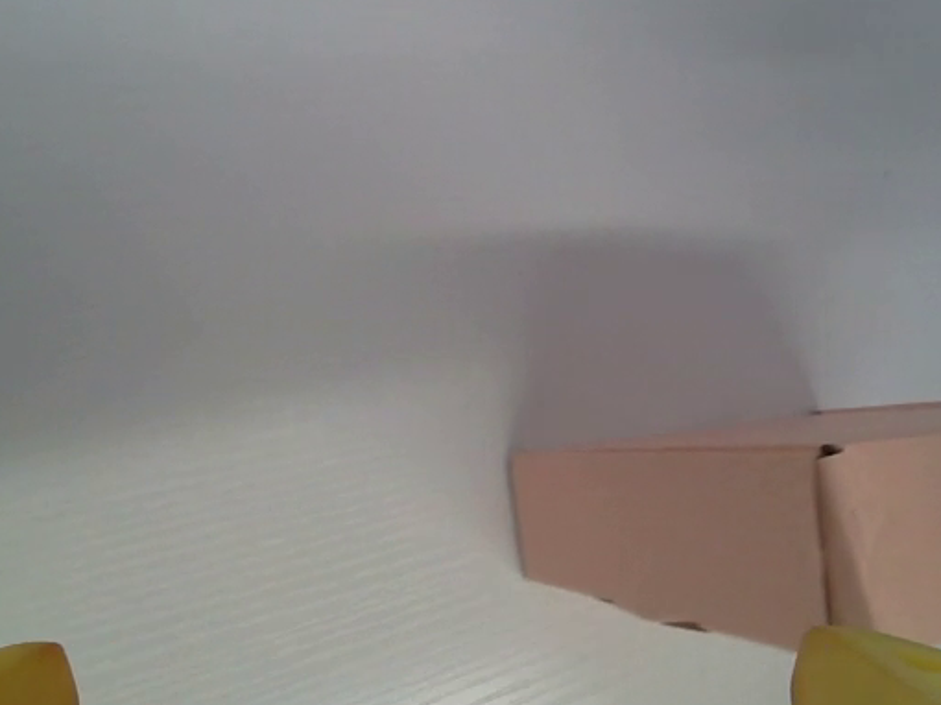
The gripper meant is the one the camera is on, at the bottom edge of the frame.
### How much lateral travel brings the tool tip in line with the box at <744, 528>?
right: 68 mm

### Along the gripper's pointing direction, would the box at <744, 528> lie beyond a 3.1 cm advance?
yes

